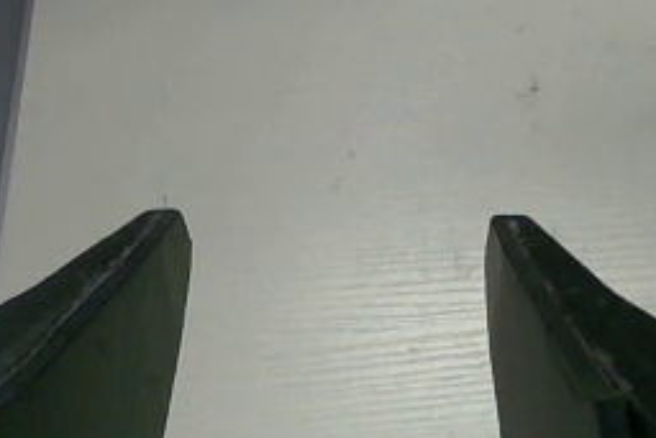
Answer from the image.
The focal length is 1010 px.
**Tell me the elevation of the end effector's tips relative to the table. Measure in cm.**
30.2 centimetres.

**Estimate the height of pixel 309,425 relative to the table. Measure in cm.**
0.0 centimetres.

